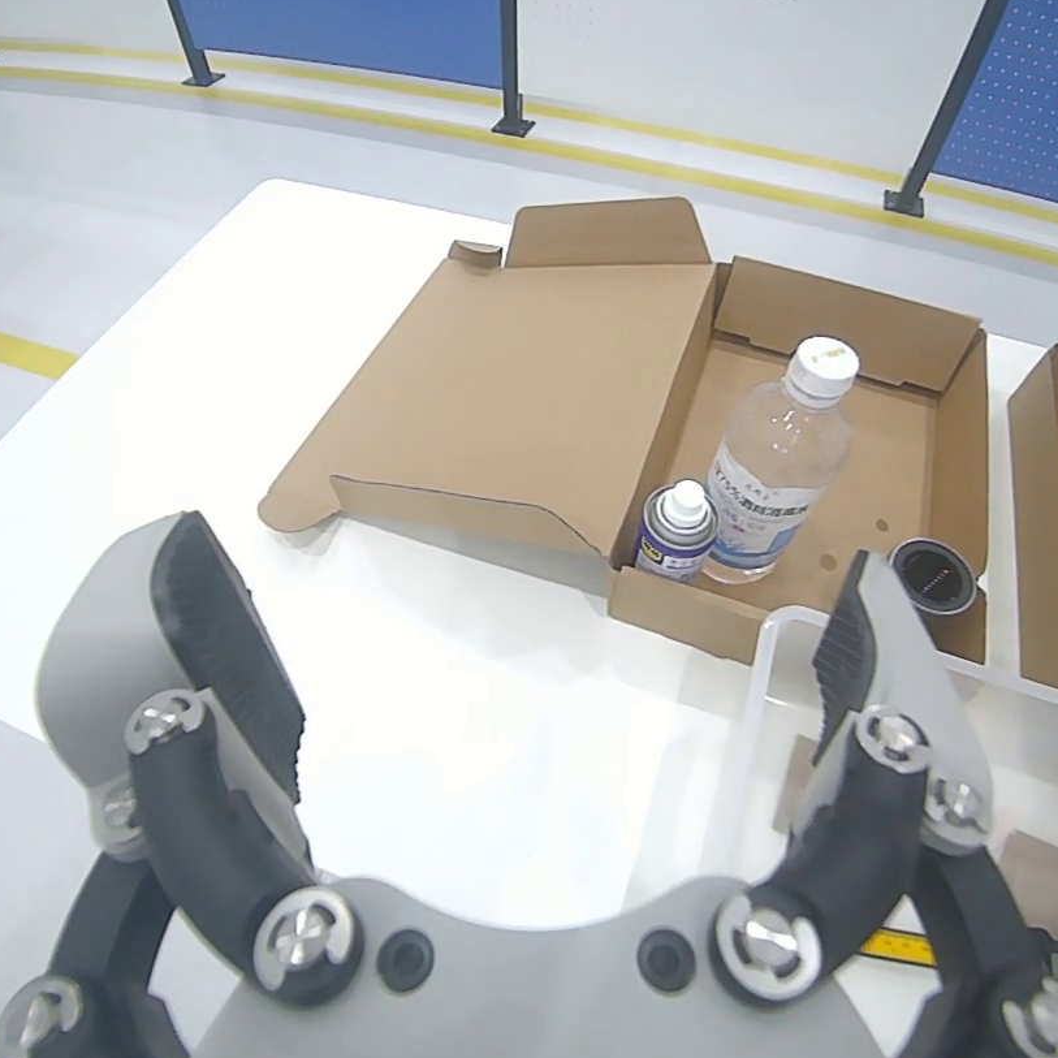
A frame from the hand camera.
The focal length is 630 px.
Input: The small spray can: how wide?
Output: 4.1 cm
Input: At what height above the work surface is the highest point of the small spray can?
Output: 11.6 cm
